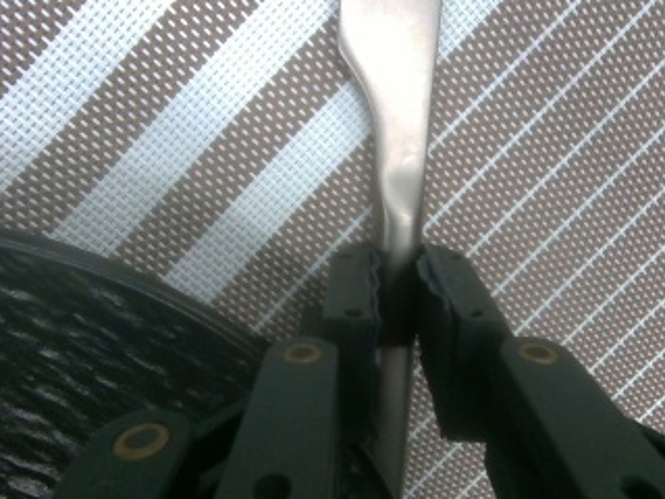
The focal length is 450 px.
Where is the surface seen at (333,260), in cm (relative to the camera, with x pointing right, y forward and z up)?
(0.0, 9.4, -0.2)

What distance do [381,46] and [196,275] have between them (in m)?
0.061

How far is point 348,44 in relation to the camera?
8.0 cm

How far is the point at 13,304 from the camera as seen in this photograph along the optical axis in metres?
0.082

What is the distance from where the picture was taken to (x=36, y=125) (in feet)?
0.301

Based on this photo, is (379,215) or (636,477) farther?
(379,215)

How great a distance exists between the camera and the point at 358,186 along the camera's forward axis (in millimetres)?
100

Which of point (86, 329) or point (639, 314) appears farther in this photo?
point (639, 314)

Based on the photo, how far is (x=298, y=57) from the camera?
0.094m

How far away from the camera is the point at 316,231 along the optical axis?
0.339 feet

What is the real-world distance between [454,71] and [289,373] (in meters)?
0.074

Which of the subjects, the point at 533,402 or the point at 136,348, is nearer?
the point at 533,402

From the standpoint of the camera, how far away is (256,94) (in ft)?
0.311

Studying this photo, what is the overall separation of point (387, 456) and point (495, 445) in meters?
0.034

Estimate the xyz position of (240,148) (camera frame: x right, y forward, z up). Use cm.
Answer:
(-1.9, 9.7, 2.1)

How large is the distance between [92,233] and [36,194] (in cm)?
1.3

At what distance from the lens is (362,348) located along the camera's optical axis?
70mm
